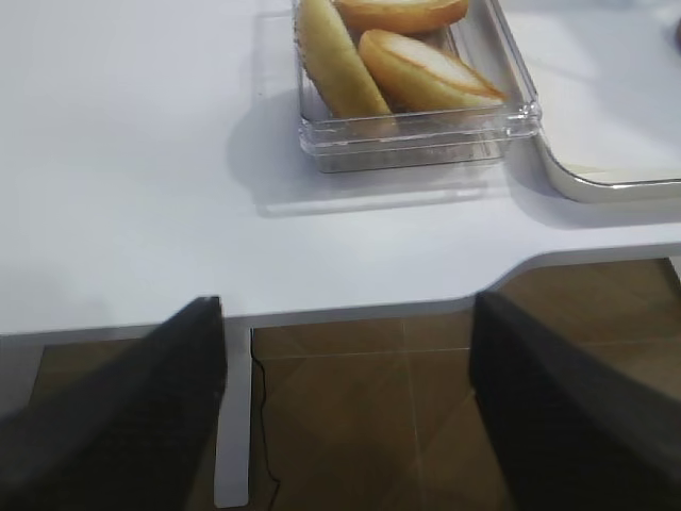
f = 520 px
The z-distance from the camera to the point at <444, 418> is 1034 mm.
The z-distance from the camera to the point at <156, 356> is 89 mm.
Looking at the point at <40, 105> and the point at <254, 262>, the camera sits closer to the point at <254, 262>.
